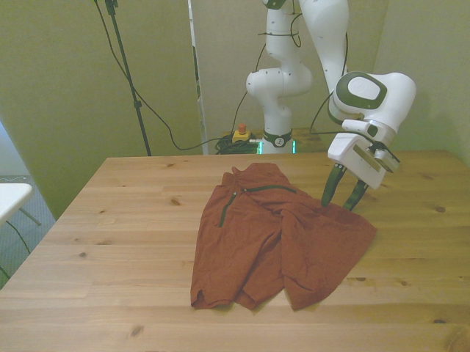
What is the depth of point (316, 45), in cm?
76.3
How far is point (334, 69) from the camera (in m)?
0.780
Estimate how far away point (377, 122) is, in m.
0.643
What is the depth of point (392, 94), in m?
0.642
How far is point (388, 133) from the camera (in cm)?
63.8
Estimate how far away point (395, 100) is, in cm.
63.7
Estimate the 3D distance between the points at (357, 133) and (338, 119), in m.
0.170
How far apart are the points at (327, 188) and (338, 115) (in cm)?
21.0
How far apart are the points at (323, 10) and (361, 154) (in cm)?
35.7
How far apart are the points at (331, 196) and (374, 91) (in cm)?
25.3
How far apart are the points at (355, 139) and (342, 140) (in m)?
0.027
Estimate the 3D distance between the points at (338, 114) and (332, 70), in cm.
13.7
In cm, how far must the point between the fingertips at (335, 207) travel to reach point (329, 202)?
4.6
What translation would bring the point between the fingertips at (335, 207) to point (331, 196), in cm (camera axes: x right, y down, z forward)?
-2.1, -2.9, -3.6
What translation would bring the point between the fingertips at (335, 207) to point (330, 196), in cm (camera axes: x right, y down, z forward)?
-2.3, -3.1, -3.8
